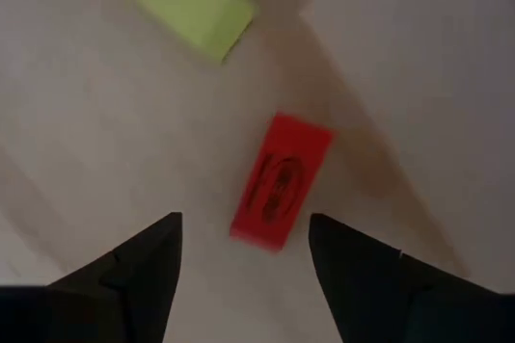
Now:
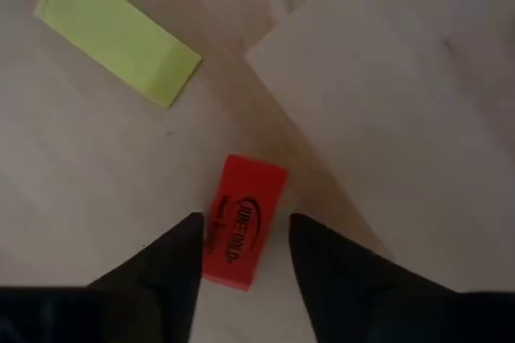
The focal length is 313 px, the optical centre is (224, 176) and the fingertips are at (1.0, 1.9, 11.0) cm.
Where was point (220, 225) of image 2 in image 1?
[260, 183]
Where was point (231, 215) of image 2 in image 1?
[273, 174]
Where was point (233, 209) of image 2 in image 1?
[275, 168]
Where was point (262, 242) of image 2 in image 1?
[301, 204]
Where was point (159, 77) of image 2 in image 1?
[215, 32]
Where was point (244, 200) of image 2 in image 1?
[287, 160]
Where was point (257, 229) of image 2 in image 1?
[297, 191]
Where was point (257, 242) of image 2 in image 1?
[296, 203]
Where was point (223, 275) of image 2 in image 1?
[256, 233]
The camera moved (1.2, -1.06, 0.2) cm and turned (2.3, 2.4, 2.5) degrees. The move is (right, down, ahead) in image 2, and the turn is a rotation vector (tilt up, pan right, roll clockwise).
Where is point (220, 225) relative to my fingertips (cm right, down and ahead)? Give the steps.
Match in image 1: (260, 183)
Lens distortion: small
Without the rotation = (260, 183) rotated by (-2.3, -2.4, -2.5) degrees = (247, 194)
Disparity in y = 194 − 225 = -31 px
Pixels from centre = 194 − 176 = 18 px
Depth = (focal length × move down − pixels from centre × move ahead) / disparity = (313 × (-1.06) − 18 × 0.2) / (-31) = (-331.78 − 3.6) / (-31) = -335.38 / (-31) = 10.8 cm
Right of the camera = (x − centre x) × depth / focal length = (220 − 224) × 10.8 / 313 = -0.1 cm
Down from the camera = (y − centre y) × depth / focal length = (225 − 176) × 10.8 / 313 = 1.7 cm
From the fingertips = (right, down, depth) − fingertips = (-0.1, 1.7, 10.8) − (1.0, 1.9, 11.0) = (-1.1, -0.2, -0.2) cm
Between the fingers? yes
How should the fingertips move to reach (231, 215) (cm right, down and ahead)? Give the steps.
Match in image 1: (273, 174)
Lens distortion: small
Without the rotation = (273, 174) rotated by (-2.3, -2.4, -2.5) degrees = (260, 185)
Disparity in y = 185 − 215 = -30 px
Pixels from centre = 185 − 176 = 9 px
Depth = (focal length × move down − pixels from centre × move ahead) / disparity = (313 × (-1.06) − 9 × 0.2) / (-30) = (-331.78 − 1.8) / (-30) = -333.58 / (-30) = 11.1 cm
Right of the camera = (x − centre x) × depth / focal length = (231 − 224) × 11.1 / 313 = 0.2 cm
Down from the camera = (y − centre y) × depth / focal length = (215 − 176) × 11.1 / 313 = 1.4 cm
From the fingertips = (right, down, depth) − fingertips = (0.2, 1.4, 11.1) − (1.0, 1.9, 11.0) = (-0.8, -0.5, 0.1) cm
Between the fingers? yes
